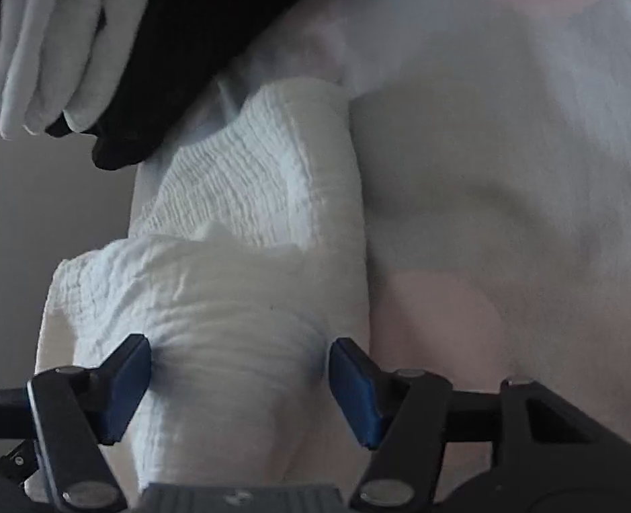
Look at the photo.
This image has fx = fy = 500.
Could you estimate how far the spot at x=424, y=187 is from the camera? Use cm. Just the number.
18.9
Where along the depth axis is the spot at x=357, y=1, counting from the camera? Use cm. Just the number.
22.9
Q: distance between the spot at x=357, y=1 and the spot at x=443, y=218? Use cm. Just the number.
12.6
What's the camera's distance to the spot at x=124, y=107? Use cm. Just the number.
33.4
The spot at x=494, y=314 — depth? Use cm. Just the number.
16.0
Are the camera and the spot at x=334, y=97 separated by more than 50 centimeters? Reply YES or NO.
NO.
